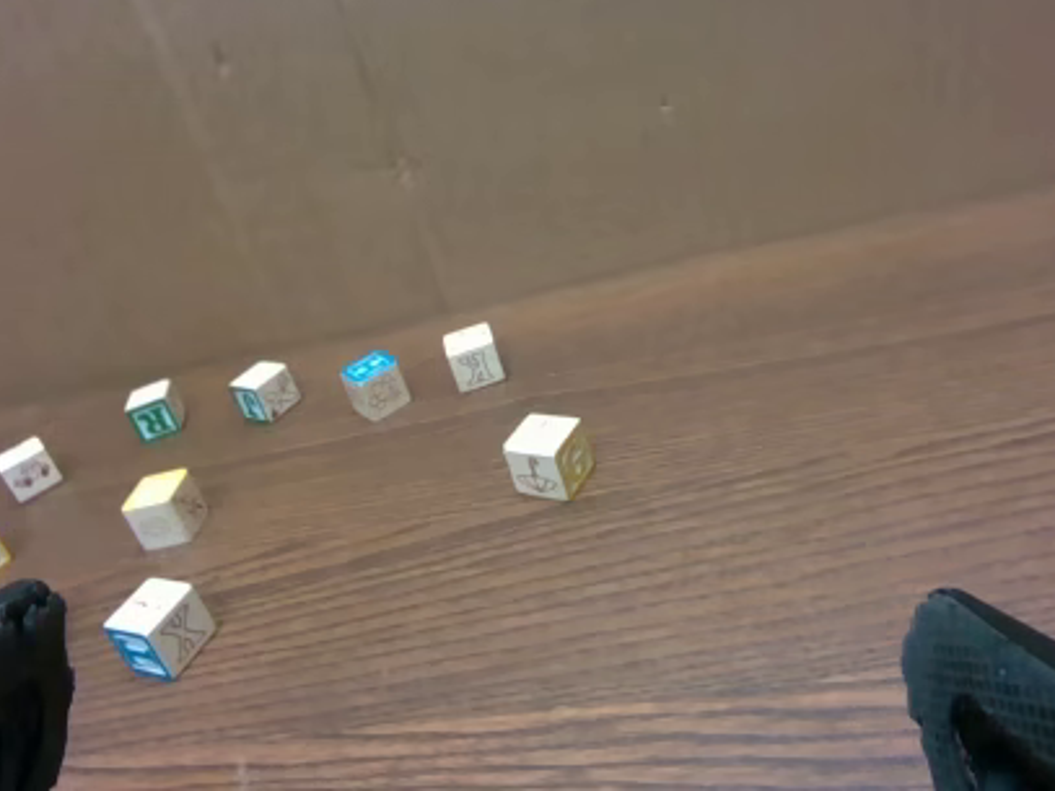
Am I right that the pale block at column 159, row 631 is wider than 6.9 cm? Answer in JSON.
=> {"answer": false}
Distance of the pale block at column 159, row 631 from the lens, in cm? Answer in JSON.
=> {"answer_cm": 37.0}
